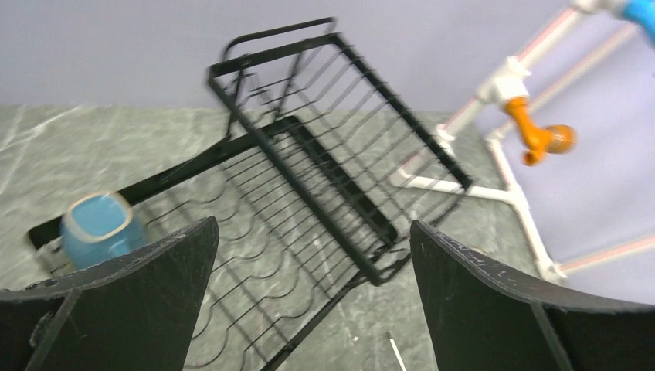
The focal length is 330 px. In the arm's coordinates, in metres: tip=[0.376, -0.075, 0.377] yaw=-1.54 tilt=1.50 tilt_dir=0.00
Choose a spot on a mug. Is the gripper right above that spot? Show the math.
Mug: pixel (103, 235)
Where the gripper would land: (212, 347)
Offset right in the picture ≈ -0.134 m
Offset up in the picture ≈ 0.074 m
Picture right, in the arm's axes = (cos(yaw), sin(yaw)) = (cos(-1.54), sin(-1.54)) = (0.031, -1.000)
Picture up, in the arm's axes = (-sin(yaw), cos(yaw)) = (1.000, 0.031)
Move = offset right · picture right + offset up · picture up = -0.134 · (0.031, -1.000) + 0.074 · (1.000, 0.031) = (0.070, 0.136) m
New position = tip + move = (0.376, -0.075) + (0.070, 0.136) = (0.446, 0.061) m
Distance to move = √(0.070² + 0.136²) = 0.153 m
Lined up (within 0.02 m)? 0.153 ≥ 0.02, so no
